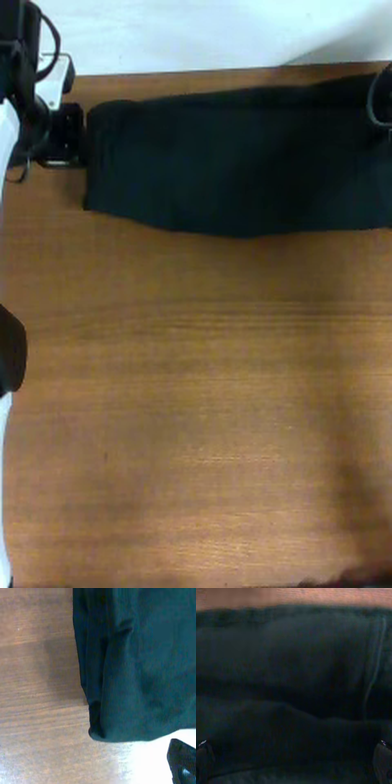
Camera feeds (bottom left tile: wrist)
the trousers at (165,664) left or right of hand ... right
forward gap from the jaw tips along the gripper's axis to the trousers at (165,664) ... 12.2 cm
